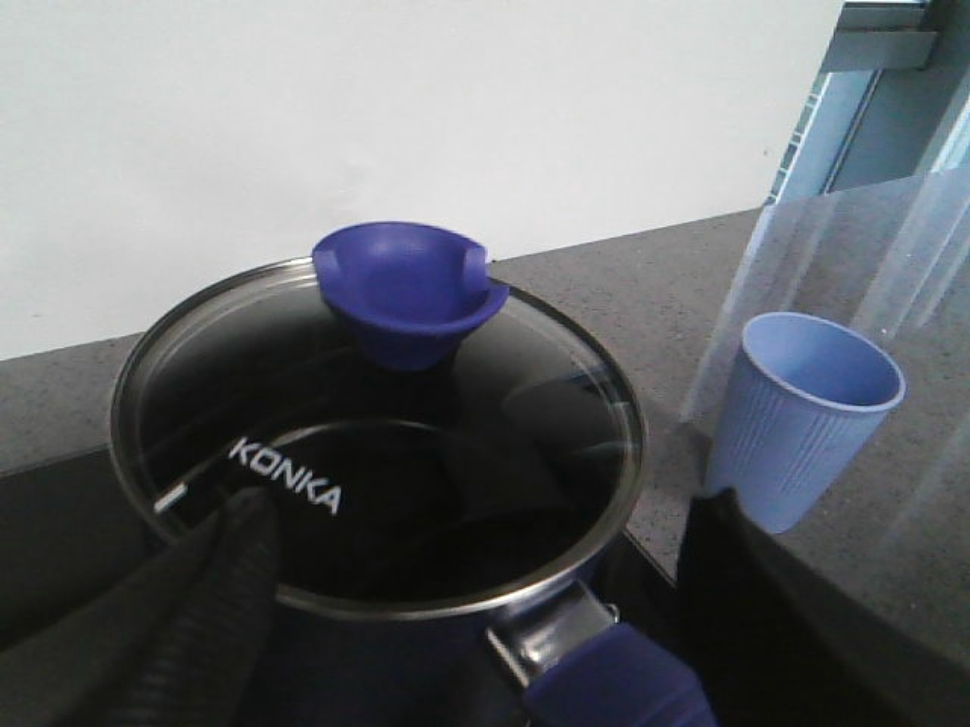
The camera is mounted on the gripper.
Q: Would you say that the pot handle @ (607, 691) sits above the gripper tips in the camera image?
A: Nope
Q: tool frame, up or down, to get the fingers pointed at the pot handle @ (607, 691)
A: Down
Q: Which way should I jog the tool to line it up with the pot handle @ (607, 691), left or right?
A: Right
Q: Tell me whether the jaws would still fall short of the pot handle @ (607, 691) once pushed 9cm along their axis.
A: Nope
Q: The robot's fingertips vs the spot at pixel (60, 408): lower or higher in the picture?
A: Lower
